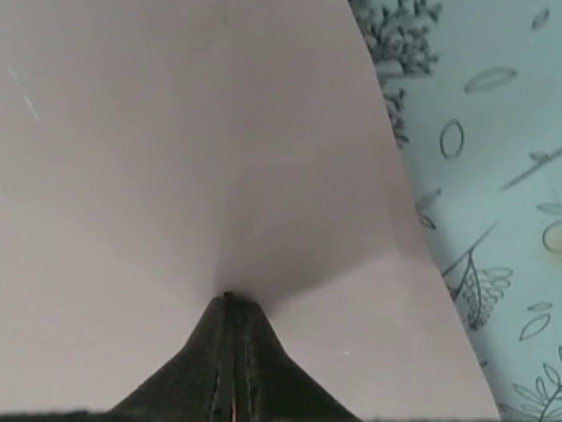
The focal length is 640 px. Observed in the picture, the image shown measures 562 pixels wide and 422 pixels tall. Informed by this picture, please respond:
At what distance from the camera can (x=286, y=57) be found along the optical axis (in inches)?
4.15

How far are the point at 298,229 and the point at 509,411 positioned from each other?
7.3cm

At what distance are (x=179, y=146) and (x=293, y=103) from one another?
0.079 feet

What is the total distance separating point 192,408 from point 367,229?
0.057m

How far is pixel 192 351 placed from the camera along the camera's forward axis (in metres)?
0.107

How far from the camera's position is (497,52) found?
0.329 ft

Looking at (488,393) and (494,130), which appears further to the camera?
(488,393)

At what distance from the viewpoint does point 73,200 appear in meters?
0.133

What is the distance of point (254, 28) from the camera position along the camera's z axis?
4.06 inches

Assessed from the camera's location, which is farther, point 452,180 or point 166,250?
point 166,250

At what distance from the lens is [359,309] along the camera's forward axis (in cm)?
14.0

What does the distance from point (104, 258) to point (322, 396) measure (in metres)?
0.072

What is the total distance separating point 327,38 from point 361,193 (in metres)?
0.031

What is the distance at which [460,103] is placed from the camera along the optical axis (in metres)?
0.106

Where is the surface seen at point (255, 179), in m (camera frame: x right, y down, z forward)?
(-0.005, -0.006, 0.122)

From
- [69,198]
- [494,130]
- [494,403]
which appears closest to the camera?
[494,130]

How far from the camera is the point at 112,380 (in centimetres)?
17.4

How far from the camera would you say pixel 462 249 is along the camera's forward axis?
12.6 centimetres

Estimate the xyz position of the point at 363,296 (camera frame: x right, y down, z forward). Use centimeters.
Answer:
(1.7, 1.8, 13.7)

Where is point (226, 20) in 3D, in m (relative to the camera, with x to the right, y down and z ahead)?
(-0.009, -0.031, 0.103)

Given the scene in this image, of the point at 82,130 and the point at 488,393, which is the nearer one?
the point at 82,130

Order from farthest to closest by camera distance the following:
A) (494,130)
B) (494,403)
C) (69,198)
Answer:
(494,403)
(69,198)
(494,130)

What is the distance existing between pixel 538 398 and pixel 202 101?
0.341ft
